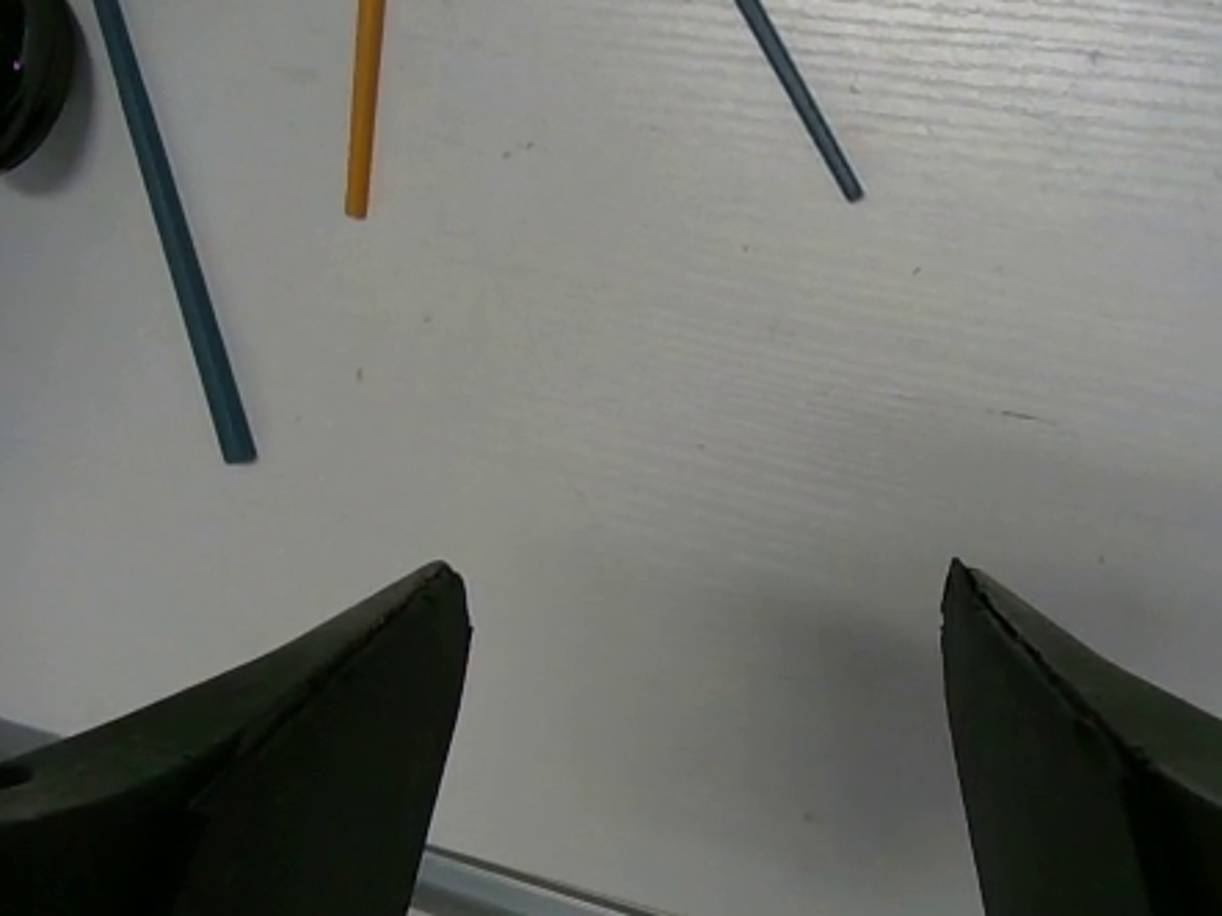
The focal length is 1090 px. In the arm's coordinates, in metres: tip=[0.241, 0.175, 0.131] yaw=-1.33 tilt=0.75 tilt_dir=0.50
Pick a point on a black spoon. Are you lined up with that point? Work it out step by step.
Black spoon: at (9, 67)
Going straight down, the gripper lands at: (840, 459)
Offset right in the picture ≈ -0.213 m
Offset up in the picture ≈ 0.097 m
Picture right, in the arm's axes = (cos(yaw), sin(yaw)) = (cos(-1.33), sin(-1.33)) = (0.238, -0.971)
Picture up, in the arm's axes = (-sin(yaw), cos(yaw)) = (0.971, 0.238)
Move = offset right · picture right + offset up · picture up = -0.213 · (0.238, -0.971) + 0.097 · (0.971, 0.238) = (0.043, 0.230) m
Goal = tip + move = (0.241, 0.175) + (0.043, 0.230) = (0.284, 0.405) m
Distance to move = √(0.043² + 0.230²) = 0.234 m
Lined up (within 0.02 m)? 0.234 ≥ 0.02, so no
